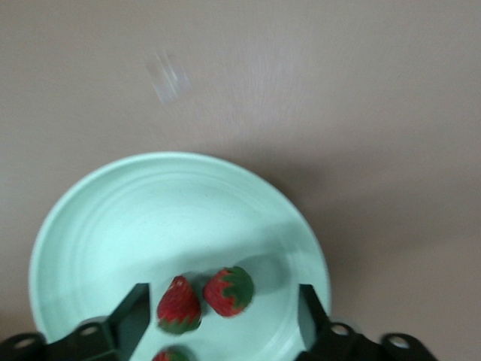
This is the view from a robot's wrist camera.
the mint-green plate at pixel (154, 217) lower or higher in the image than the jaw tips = higher
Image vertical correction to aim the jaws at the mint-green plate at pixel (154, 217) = up
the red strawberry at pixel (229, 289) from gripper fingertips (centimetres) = 2
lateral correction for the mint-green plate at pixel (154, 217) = left
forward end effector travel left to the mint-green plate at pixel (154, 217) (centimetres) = 4
